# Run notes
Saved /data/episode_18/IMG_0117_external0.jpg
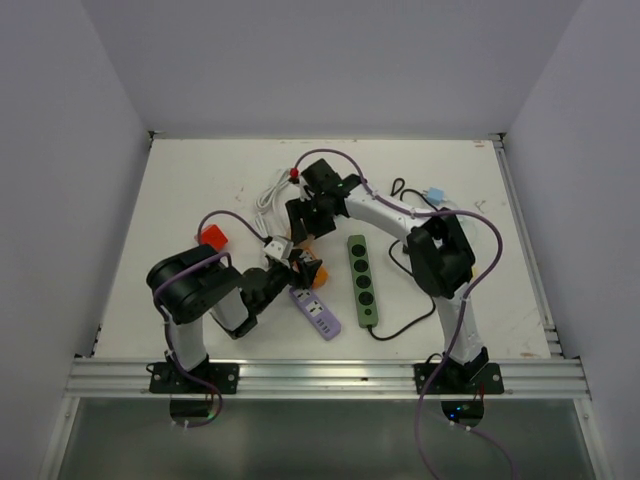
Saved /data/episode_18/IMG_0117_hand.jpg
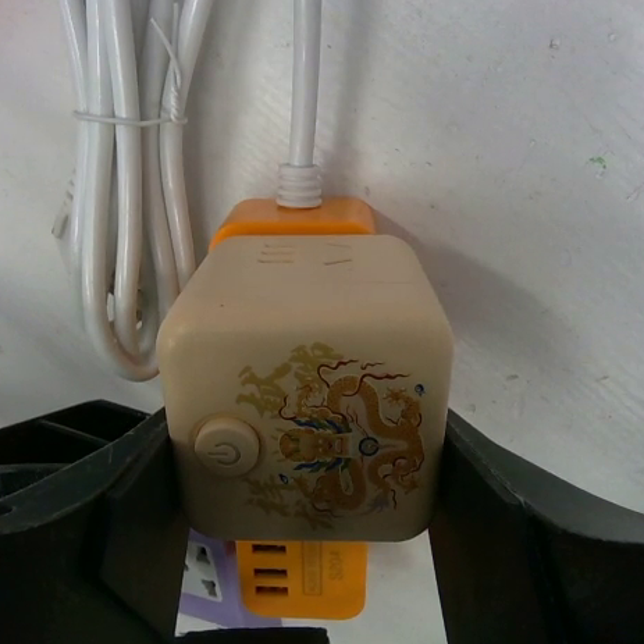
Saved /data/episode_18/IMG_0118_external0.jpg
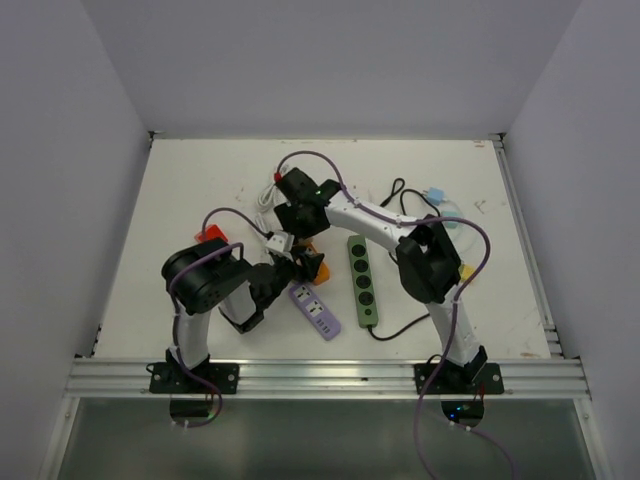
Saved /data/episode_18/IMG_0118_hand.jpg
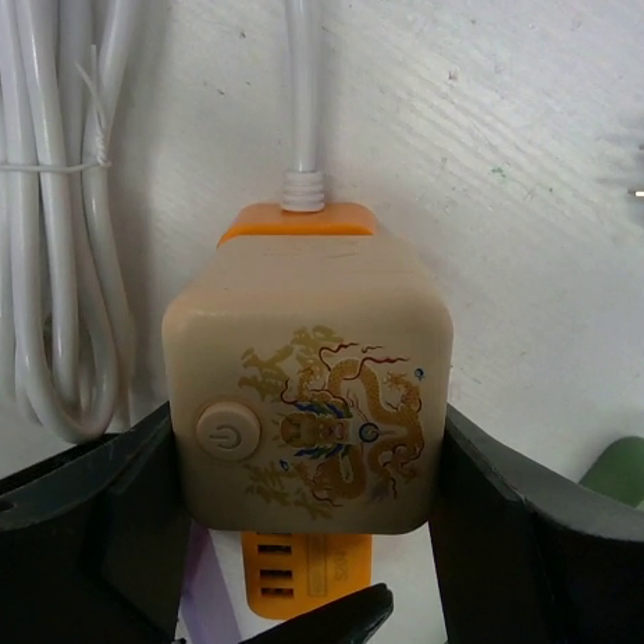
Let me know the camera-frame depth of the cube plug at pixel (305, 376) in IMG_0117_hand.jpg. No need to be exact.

4 inches

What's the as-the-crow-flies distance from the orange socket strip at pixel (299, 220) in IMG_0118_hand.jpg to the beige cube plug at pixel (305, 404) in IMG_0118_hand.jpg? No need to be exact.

3 inches

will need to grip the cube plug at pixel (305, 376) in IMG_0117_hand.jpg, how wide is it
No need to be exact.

2 inches

